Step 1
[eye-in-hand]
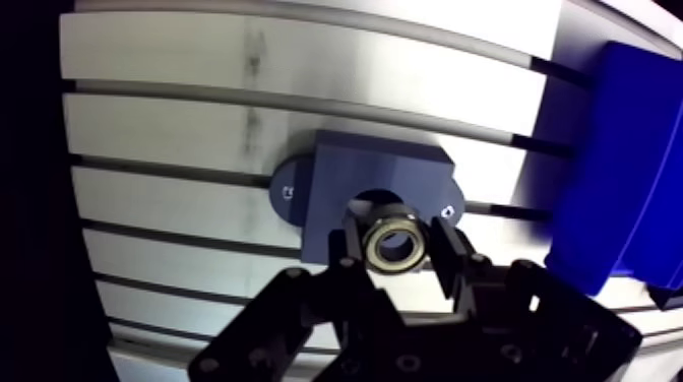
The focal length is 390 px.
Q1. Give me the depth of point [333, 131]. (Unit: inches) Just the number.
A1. 8.4

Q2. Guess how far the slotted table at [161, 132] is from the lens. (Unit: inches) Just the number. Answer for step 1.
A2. 8.3

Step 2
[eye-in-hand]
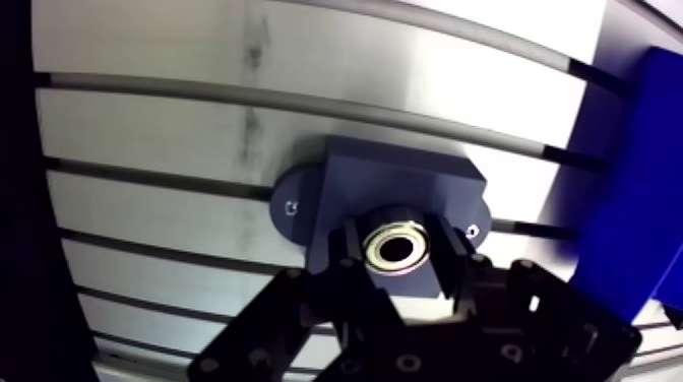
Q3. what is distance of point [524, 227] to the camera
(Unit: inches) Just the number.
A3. 8.7

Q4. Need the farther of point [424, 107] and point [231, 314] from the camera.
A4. point [231, 314]

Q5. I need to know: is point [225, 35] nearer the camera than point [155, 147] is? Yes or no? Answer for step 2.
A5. yes

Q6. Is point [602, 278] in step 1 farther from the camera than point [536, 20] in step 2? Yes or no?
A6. yes

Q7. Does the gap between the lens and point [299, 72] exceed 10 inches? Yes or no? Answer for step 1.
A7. no

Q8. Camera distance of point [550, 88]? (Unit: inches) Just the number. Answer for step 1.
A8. 8.0

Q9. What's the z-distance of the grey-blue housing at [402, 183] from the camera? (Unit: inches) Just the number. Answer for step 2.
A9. 6.7

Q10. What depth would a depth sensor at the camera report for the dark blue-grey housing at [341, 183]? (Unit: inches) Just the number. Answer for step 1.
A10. 8.0

